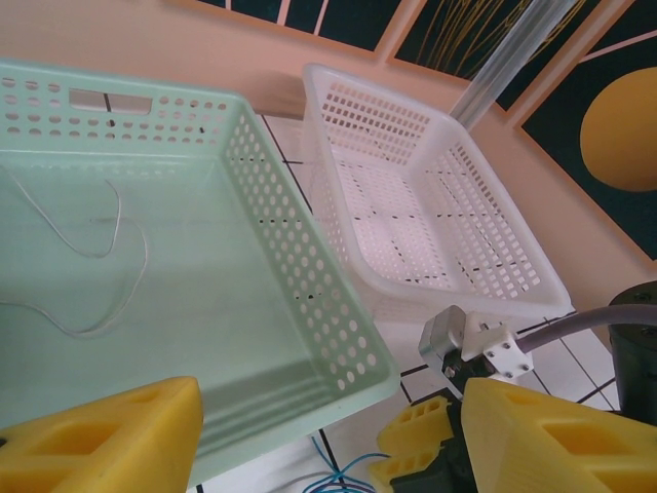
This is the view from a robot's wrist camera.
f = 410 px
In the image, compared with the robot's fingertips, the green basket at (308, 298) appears higher.
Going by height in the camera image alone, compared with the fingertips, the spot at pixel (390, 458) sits lower.
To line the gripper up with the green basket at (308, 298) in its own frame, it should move 1.9 centimetres to the left and 12.5 centimetres down.
